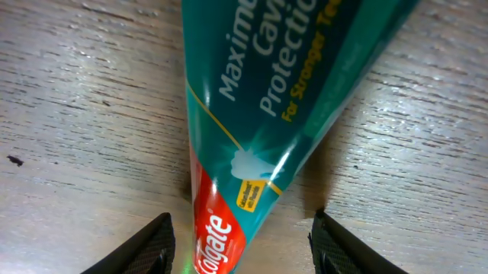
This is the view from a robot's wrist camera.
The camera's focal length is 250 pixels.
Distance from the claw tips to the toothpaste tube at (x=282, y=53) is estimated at 7.7 cm.
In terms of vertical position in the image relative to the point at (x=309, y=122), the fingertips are further down.
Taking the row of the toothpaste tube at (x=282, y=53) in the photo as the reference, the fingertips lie below it.
